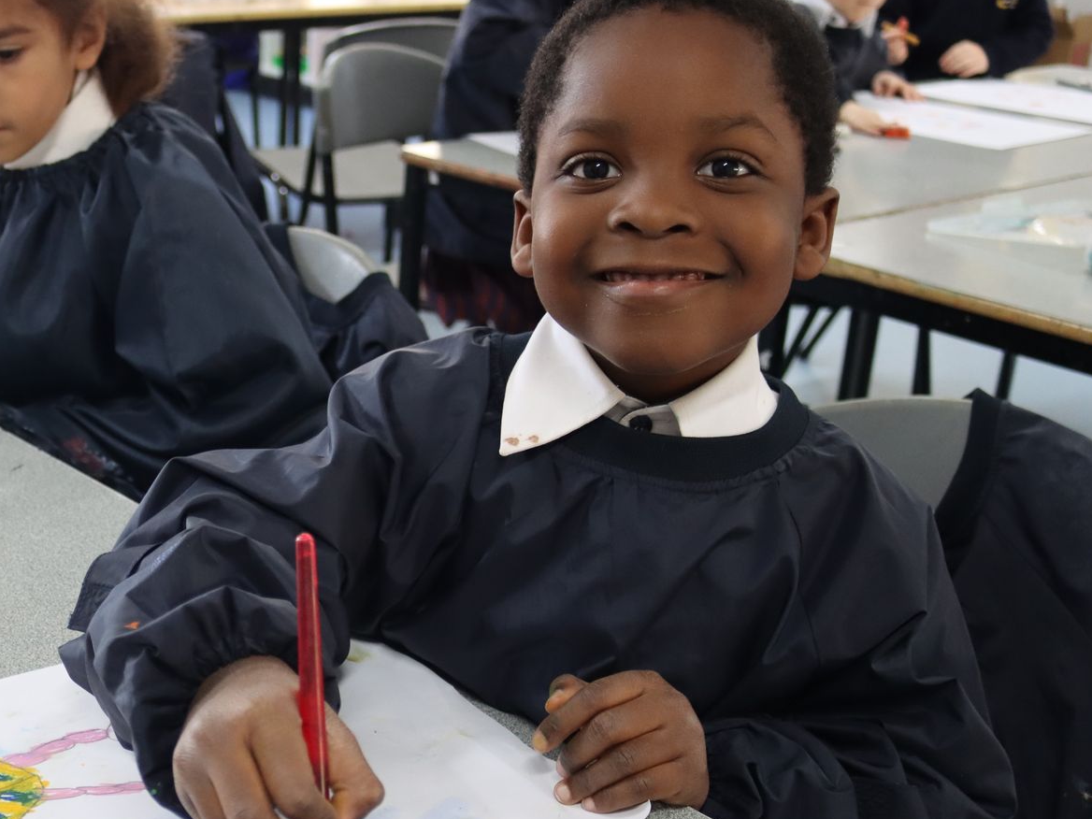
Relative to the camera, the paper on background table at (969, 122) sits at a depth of 2.398 metres.
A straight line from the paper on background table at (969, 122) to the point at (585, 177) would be 1.453 metres long.
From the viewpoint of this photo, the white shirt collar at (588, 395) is 1.098 metres away.
